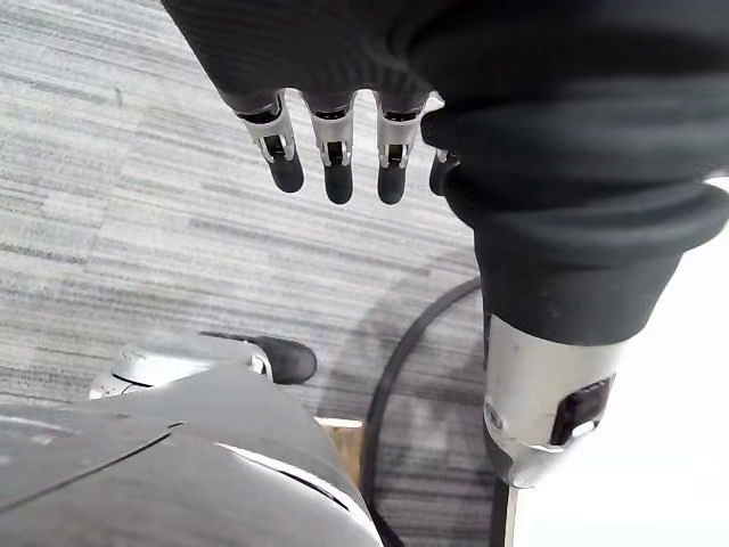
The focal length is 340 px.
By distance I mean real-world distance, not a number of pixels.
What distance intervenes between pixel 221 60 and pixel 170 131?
25.06 inches

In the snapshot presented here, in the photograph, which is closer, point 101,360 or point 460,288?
point 101,360

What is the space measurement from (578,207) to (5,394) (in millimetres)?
694

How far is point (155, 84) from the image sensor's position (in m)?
0.613

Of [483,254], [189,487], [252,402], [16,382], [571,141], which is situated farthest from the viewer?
[16,382]

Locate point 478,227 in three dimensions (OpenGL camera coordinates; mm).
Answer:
(22, 12, -71)

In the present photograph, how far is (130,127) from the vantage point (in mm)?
585

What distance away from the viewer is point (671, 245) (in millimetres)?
57

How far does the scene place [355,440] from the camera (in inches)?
21.90

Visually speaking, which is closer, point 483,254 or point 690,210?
point 690,210

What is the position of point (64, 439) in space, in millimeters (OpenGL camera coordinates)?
(-103, -52, -114)

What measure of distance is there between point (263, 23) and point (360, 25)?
0.021m

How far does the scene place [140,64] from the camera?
61.8 centimetres

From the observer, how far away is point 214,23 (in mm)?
72

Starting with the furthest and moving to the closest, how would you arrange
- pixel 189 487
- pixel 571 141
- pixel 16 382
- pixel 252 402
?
pixel 16 382
pixel 252 402
pixel 189 487
pixel 571 141

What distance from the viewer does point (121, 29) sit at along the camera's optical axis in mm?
627

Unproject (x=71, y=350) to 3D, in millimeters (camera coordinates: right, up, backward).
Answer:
(-436, -96, -495)

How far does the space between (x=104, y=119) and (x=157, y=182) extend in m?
0.144

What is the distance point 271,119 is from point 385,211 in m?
0.537

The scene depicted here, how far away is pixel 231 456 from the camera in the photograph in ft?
0.434

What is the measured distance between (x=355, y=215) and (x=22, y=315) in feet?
1.722

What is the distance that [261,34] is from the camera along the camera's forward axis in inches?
2.88
